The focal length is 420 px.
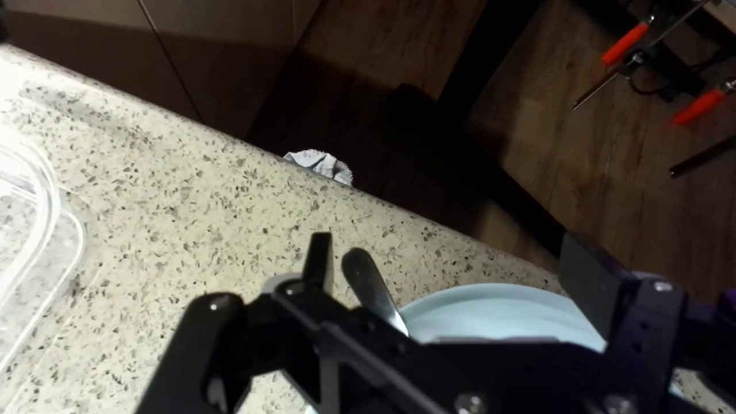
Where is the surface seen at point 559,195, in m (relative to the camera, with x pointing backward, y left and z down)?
(-1.243, -0.555, -0.037)

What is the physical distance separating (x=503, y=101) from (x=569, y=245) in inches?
49.62

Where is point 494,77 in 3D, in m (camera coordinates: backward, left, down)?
(-1.338, -0.394, -0.413)

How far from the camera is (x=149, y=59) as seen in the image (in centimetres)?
57.7

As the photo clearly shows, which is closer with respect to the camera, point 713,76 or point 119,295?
point 119,295

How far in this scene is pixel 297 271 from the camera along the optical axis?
10.05 inches

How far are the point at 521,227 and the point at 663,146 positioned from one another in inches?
22.84

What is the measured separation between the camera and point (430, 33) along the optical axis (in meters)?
1.356

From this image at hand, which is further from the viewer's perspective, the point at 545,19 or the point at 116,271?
the point at 545,19

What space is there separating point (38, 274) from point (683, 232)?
59.55 inches

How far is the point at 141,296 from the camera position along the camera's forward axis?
239mm

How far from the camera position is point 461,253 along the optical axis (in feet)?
0.895

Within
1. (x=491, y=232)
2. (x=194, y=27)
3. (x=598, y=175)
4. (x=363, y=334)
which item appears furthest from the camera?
(x=598, y=175)

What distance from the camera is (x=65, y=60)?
440mm

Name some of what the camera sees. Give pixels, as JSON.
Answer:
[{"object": "silvery metal spoon", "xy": [371, 284]}]

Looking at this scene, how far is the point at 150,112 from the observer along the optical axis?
0.273 metres

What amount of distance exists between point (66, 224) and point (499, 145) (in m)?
1.184

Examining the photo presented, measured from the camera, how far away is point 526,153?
4.174 feet
